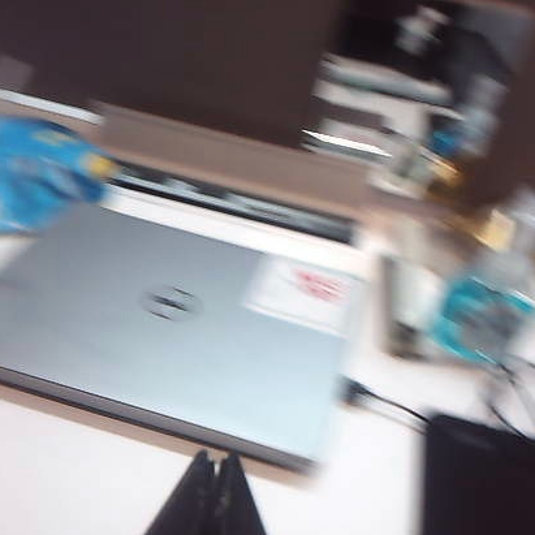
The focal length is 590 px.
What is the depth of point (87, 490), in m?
0.393
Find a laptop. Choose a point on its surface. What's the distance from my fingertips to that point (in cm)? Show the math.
Where the fingertips would meet: at (219, 477), depth ~ 9.6 cm
Laptop: at (156, 327), depth ~ 49.6 cm
Forward = object depth - fingertip depth = 49.6 - 9.6 = 40.0 cm
Right of the fingertips ~ -9.0 cm
Down from the fingertips ~ 3.0 cm
Distance = sqrt(forward**2 + right**2 + down**2) = sqrt(40.0**2 + (-9.0)**2 + 3.0**2) = 41.1 cm
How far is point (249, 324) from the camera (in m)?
0.518
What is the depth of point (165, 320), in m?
0.504
